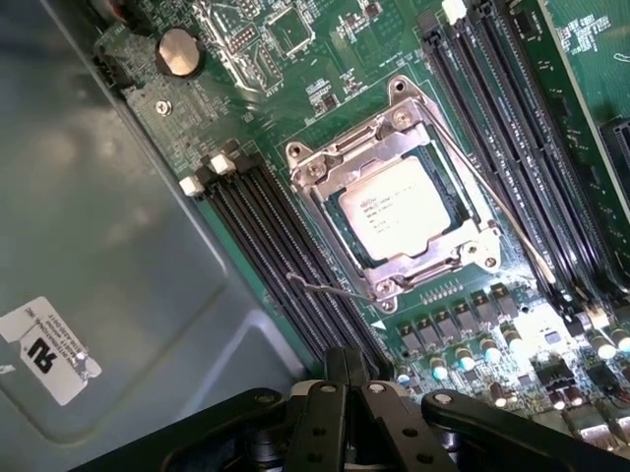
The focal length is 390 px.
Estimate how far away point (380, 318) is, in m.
0.213
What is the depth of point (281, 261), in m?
0.208
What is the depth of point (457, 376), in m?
0.216
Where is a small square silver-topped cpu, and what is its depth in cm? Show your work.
Position in the image: (399, 208)
Edges: (356, 236), (435, 188)
Size in pixels = sqrt((435 - 356)**2 + (236 - 188)**2) = 92 px
True size ~ 4.3 cm
Depth = focal length * true size / size in pixels = 390 * 4.3 / 92 = 18.2 cm
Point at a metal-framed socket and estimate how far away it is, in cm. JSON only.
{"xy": [325, 158], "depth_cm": 18.3}
